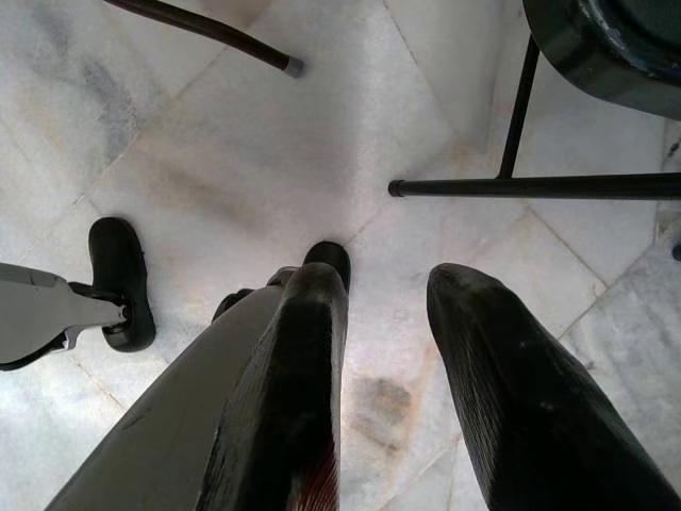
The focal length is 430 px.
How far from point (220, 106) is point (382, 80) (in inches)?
9.21

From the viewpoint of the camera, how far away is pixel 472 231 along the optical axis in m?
0.631

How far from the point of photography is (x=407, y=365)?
644 millimetres

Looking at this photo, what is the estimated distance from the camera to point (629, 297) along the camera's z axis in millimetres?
650

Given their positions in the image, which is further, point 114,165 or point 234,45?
point 114,165

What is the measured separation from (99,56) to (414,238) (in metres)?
0.525

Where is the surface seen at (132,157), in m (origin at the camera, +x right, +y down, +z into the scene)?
(-0.298, -0.137, 0.616)

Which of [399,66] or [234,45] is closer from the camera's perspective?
[234,45]

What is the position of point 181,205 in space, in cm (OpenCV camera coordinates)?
(-22.9, -6.6, 62.0)

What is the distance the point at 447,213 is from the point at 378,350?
0.750 ft

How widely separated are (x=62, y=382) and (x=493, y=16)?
843 mm

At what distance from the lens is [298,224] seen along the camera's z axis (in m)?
0.621

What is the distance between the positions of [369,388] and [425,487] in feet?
0.596

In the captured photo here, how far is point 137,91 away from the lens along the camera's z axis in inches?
24.05

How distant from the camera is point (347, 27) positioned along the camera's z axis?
604 millimetres

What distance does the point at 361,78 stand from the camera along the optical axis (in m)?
0.605

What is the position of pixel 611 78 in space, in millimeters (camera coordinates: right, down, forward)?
(135, -86, 209)

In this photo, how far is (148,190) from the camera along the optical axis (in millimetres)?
619

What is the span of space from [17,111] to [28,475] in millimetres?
559

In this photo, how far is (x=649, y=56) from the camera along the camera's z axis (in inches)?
7.45
